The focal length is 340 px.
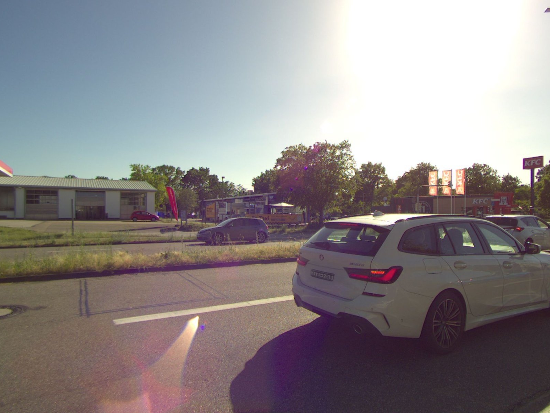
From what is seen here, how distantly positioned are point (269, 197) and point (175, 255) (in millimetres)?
37593

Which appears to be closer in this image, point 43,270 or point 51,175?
point 43,270

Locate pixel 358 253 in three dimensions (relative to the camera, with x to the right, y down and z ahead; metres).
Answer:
(0.85, 0.46, 3.43)

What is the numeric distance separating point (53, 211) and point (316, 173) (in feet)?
129

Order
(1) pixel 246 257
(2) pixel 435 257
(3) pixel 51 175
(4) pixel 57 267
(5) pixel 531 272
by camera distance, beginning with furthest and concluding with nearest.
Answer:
(3) pixel 51 175
(1) pixel 246 257
(4) pixel 57 267
(5) pixel 531 272
(2) pixel 435 257

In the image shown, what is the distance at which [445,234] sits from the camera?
3940 mm

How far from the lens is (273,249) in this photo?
10.3 metres

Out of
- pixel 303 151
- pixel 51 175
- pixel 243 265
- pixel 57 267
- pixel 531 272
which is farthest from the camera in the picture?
pixel 51 175

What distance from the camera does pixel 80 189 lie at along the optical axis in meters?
50.3

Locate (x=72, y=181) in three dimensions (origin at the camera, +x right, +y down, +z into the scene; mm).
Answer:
(-30787, -3623, 51346)

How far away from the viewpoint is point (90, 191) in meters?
50.9

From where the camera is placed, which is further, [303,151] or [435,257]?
[303,151]

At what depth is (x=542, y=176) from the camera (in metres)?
60.1

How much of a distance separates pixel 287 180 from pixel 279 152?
408cm

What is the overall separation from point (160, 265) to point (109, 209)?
49096 millimetres

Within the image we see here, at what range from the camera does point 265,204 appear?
150ft

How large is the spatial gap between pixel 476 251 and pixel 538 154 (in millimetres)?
94883

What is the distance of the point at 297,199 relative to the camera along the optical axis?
3246 cm

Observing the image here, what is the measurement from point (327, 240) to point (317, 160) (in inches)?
1149

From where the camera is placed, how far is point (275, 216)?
36293mm

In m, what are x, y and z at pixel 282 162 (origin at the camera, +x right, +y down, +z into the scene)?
(0.69, -4.00, 32.26)

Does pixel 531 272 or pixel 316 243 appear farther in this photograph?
pixel 531 272

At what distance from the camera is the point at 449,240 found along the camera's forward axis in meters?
4.28
